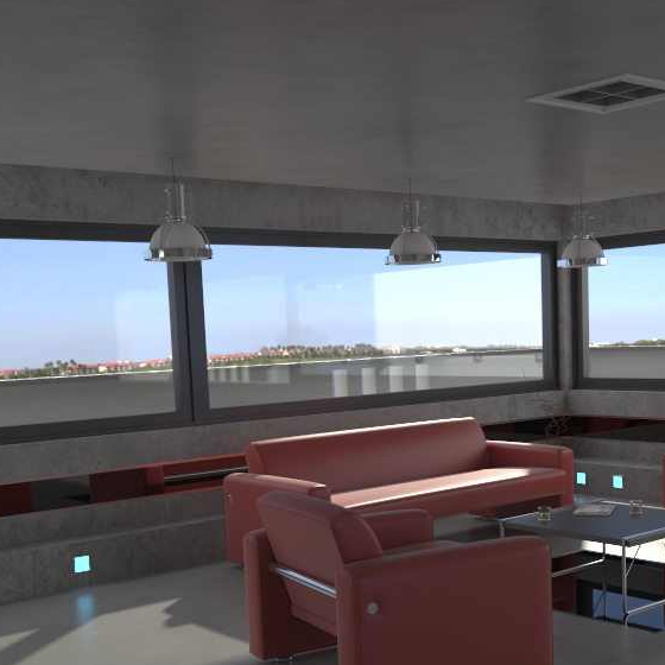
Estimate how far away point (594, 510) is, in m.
6.79
